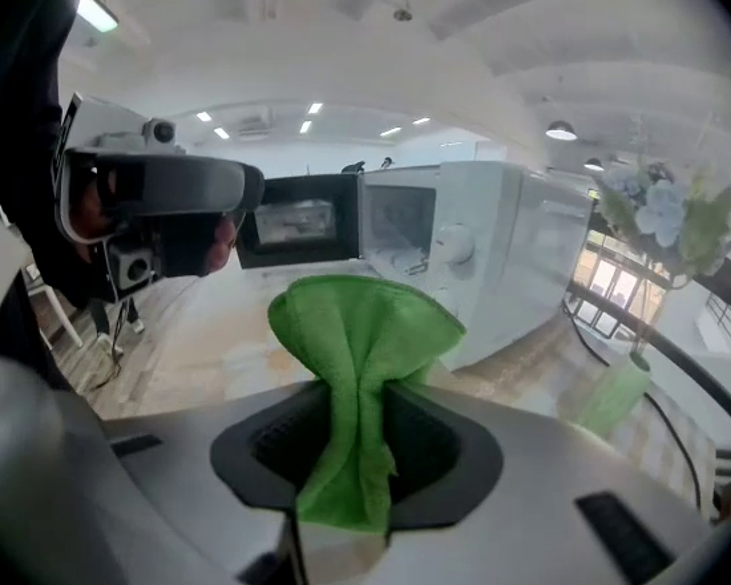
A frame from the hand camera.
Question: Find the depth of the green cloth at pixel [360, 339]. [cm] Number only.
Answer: 10.6

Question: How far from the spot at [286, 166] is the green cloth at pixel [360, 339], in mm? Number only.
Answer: 4862

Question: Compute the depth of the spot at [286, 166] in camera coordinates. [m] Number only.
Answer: 3.730

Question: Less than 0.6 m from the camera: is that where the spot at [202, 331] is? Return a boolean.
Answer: true

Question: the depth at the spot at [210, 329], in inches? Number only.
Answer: 12.4

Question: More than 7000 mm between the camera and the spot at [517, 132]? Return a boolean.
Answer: false

